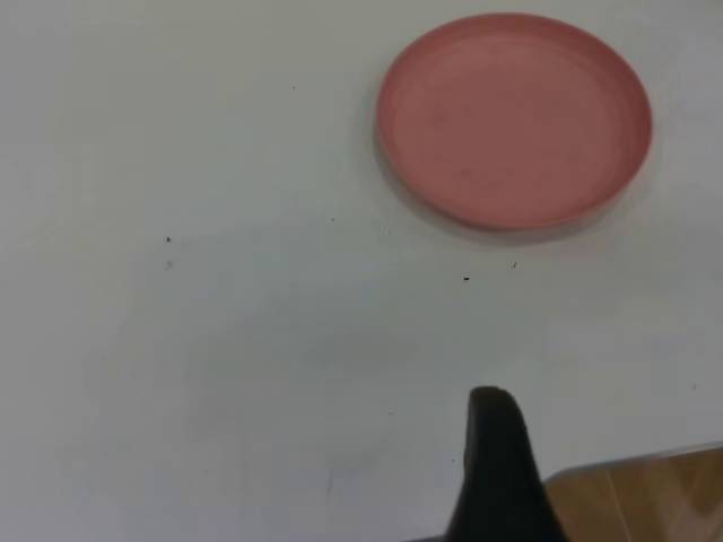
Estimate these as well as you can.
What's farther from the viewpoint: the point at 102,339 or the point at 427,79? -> point at 427,79
